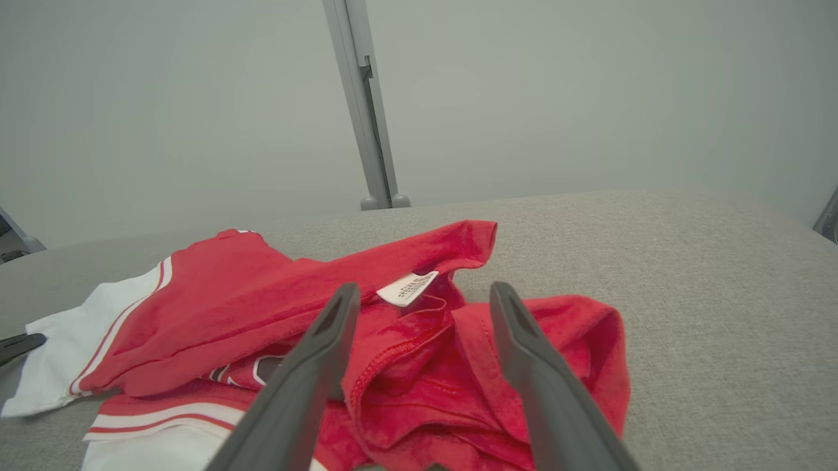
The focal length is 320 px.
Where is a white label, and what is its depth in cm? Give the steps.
Location: (400, 293)
Edges: (386, 301), (438, 274)
Size in the image = √((438 - 386)² + (301 - 274)²) = 59 px
Actual size ≈ 3.1 cm
Distance from the camera = focal length · actual size / size in the image = 320 · 3.1 / 59 = 16.8 cm
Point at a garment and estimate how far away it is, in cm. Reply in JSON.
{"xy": [181, 334], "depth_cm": 17.9}
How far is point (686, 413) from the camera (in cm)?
16.0
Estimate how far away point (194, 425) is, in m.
0.159
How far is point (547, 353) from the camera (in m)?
0.076
